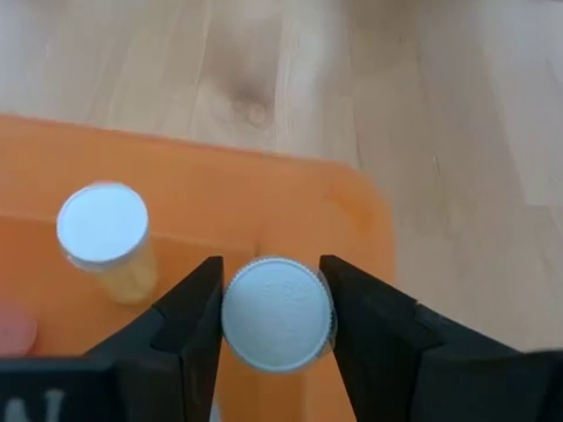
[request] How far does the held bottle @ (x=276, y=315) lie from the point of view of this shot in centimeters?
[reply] 8.9 cm.
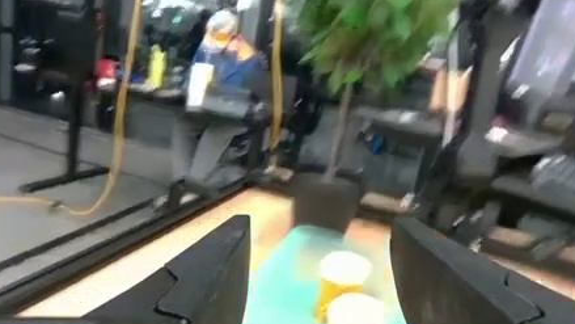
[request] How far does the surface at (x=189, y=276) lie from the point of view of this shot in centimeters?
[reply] 7.2 cm.
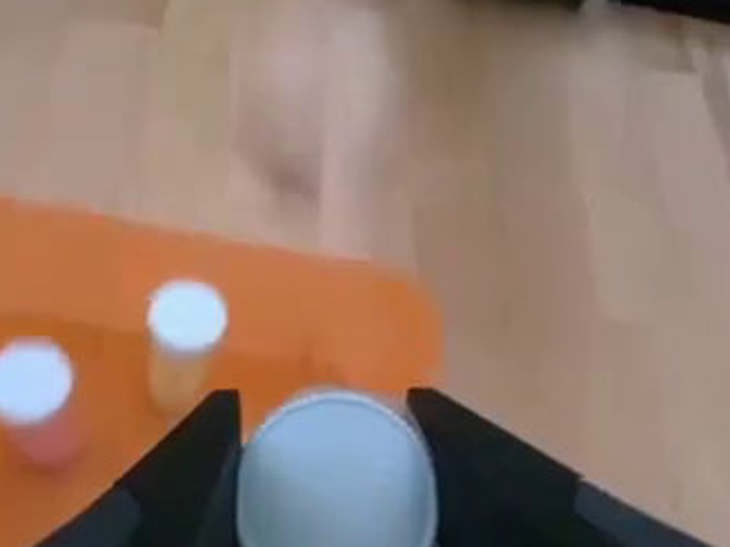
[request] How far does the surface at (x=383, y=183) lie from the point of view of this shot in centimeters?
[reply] 37.9 cm.
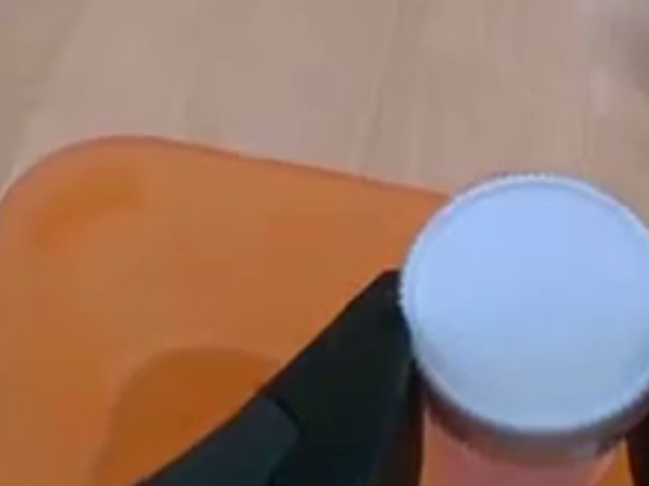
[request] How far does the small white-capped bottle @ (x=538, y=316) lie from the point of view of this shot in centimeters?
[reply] 8.5 cm.
